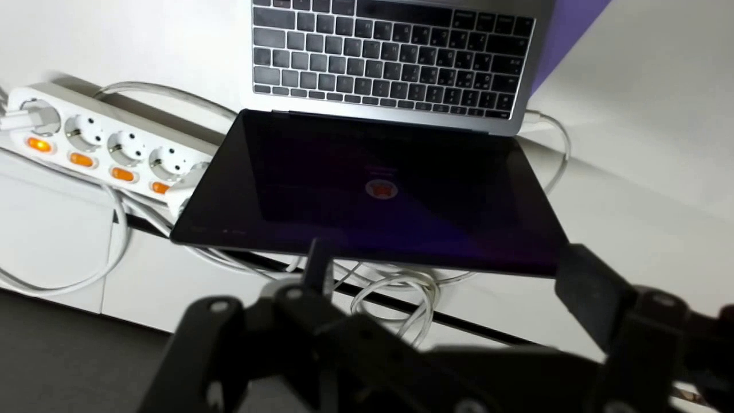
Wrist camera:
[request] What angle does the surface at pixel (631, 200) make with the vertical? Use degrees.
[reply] about 90°
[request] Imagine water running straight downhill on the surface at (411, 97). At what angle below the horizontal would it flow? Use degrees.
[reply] about 1°
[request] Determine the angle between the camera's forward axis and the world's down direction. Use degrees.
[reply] about 26°
